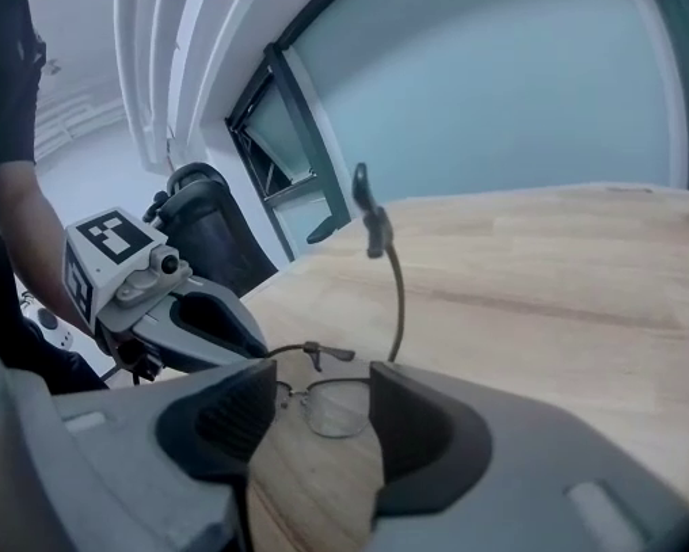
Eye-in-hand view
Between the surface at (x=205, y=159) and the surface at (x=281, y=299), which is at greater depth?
the surface at (x=205, y=159)

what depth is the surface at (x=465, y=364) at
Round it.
15 centimeters

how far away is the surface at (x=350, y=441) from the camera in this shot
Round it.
13 centimeters

